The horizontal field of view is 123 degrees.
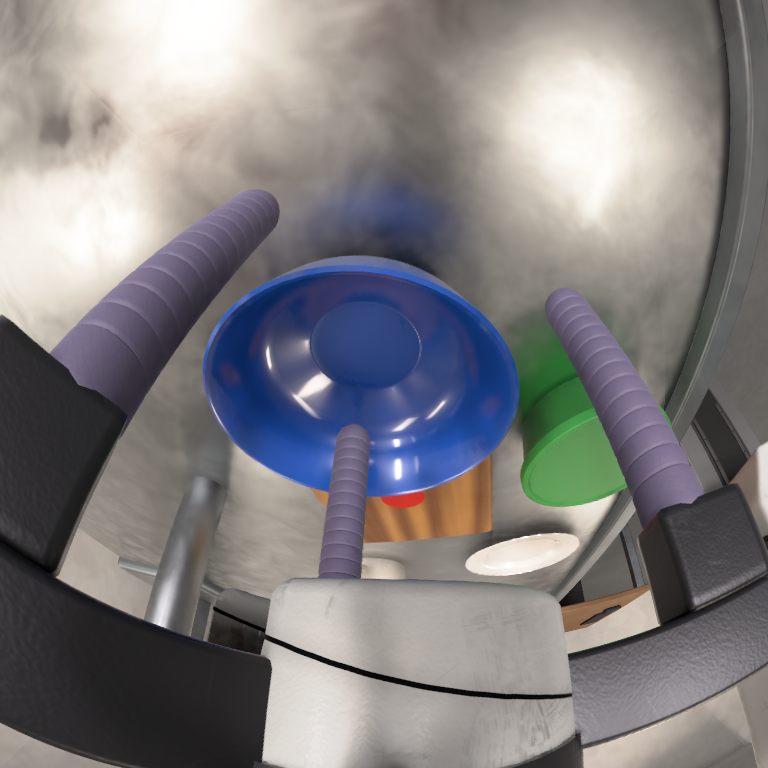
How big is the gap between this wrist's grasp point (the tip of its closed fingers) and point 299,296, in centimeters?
7.8

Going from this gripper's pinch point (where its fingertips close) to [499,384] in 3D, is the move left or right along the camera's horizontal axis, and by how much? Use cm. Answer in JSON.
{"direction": "right", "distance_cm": 5.8}

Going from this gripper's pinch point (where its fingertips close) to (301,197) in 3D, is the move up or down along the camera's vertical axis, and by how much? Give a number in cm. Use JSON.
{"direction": "up", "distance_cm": 7.5}

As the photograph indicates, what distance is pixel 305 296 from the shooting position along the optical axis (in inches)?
7.60

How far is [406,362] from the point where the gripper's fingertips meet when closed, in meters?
0.098

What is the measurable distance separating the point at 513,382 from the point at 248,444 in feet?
0.532

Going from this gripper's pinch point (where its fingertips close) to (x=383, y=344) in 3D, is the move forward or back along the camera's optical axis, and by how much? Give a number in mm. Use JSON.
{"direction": "forward", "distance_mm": 87}

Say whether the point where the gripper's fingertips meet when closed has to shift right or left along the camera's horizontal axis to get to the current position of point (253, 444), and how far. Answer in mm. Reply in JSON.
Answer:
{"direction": "left", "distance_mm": 88}

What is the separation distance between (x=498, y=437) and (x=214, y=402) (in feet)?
0.531

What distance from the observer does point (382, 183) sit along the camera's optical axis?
164mm

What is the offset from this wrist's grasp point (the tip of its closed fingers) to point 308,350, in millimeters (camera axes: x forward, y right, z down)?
(91, -54, 2)

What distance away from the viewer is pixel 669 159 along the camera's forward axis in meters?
0.130

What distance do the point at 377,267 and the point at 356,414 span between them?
0.480 feet

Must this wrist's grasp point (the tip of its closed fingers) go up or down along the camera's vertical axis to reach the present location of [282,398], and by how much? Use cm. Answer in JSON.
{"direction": "down", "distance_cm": 3.4}

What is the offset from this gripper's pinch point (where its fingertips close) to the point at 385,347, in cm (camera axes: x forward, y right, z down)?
(8.9, -0.3, 0.1)

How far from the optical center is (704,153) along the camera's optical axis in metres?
0.120

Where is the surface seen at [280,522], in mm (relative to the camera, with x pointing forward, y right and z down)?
(436, -137, 184)

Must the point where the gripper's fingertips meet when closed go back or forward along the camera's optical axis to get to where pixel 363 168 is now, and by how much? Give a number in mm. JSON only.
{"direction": "forward", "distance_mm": 19}

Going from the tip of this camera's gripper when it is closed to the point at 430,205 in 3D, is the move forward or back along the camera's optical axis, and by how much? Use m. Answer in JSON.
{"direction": "forward", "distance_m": 0.032}

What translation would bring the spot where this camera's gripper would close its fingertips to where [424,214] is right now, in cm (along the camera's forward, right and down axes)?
(3.6, 1.7, -6.6)
